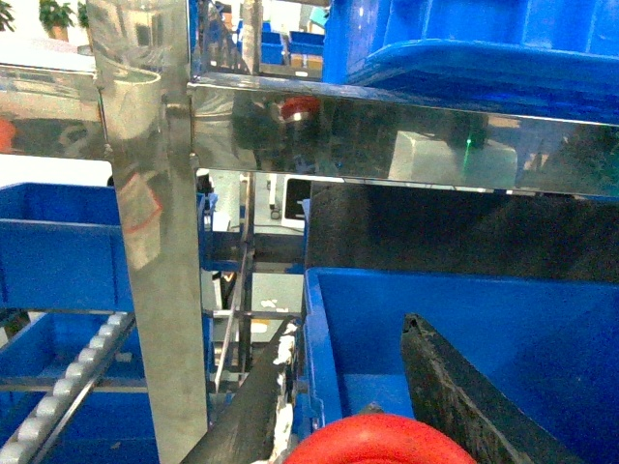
Is the red button at (383, 443) further back in the scene than the point at (190, 146)? Return a boolean.
False

The point at (312, 362) is further than the point at (175, 427) by how much in mm? Use a full sentence.
Measured from the camera, the point at (312, 362) sits behind the point at (175, 427) by 91 mm.

Tell me the depth offset from the point at (95, 159) to the point at (558, 317). Use mm. Use a full sentence.
From the camera, the point at (558, 317) is more distant than the point at (95, 159) by 390 mm.

Can you tell how far the point at (95, 31) is from the camera in mm? Use a full sentence.
The z-distance from the camera to the point at (95, 31) is 151 mm.

Determine the distance from the point at (175, 427) to the red button at (383, 443). Use mm. Use a full sentence.
The point at (175, 427) and the red button at (383, 443) sit about 234 mm from each other.

What is the Euclidean distance between the point at (191, 372) and the point at (95, 159) in mm? Use a full sentence.
distance from the point at (191, 372) to the point at (95, 159) is roughly 132 mm

